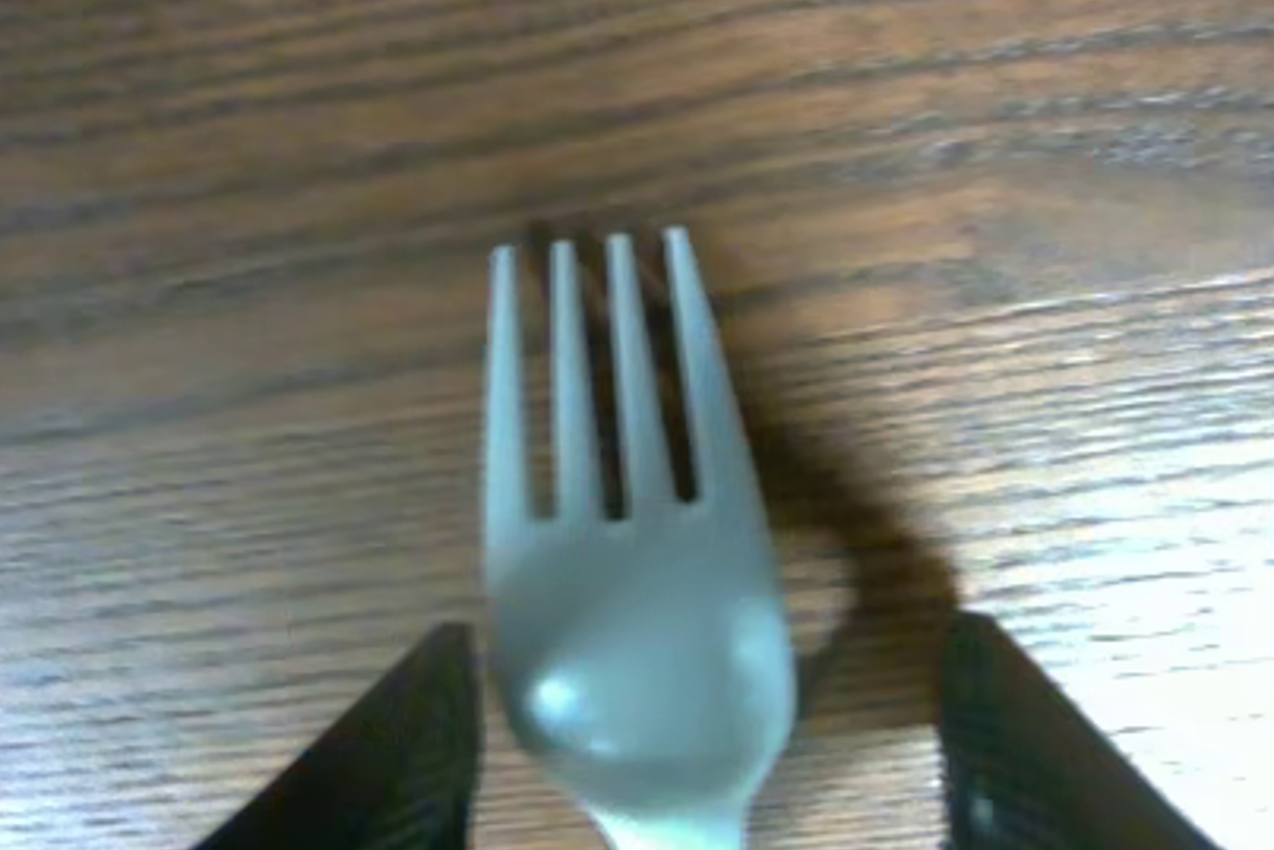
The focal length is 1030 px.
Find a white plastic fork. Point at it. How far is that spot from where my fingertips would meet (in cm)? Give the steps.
Where the fingertips would meet: pixel (677, 679), depth ≈ 9.5 cm
White plastic fork: pixel (643, 655), depth ≈ 9.0 cm
Ahead = object depth − fingertip depth = 9.0 − 9.5 = -0.5 cm
Right of the fingertips ≈ -0.3 cm
Down from the fingertips ≈ -0.4 cm
Distance = √(ahead² + right² + down²) = √((-0.5)² + (-0.3)² + (-0.4)²) = 0.7 cm
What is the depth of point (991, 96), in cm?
9.0
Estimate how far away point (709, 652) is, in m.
0.090
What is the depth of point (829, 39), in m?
0.090
